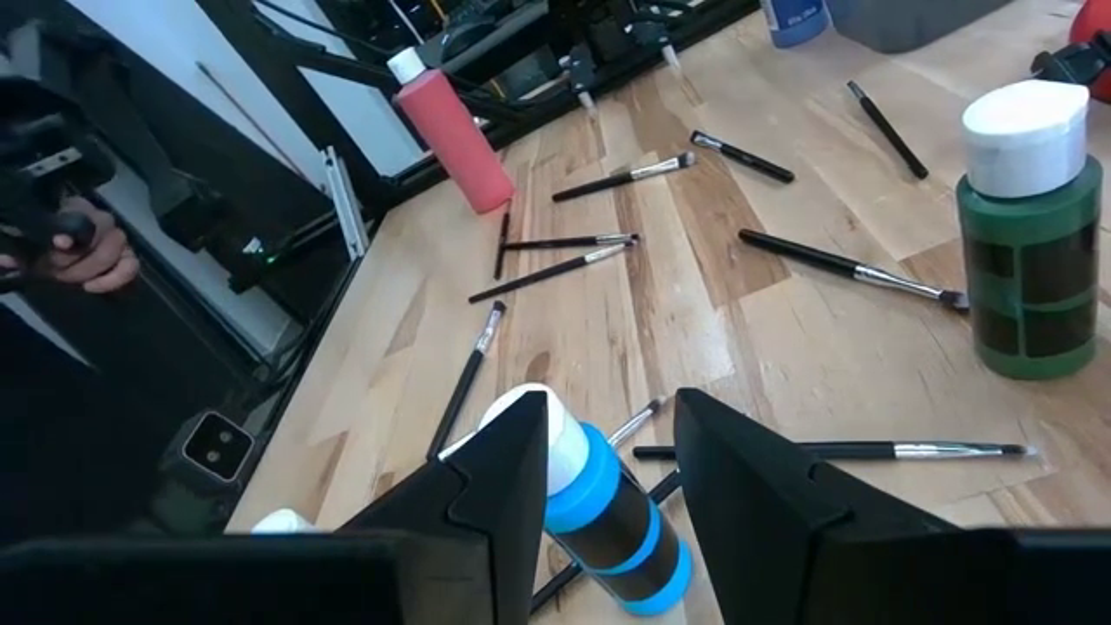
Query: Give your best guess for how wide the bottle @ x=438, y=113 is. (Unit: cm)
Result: about 4.6 centimetres
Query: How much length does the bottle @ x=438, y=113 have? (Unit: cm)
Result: about 16.3 centimetres
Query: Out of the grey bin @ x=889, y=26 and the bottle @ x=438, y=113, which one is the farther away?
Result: the bottle
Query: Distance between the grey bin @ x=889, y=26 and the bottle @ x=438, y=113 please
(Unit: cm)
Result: about 37.0 centimetres
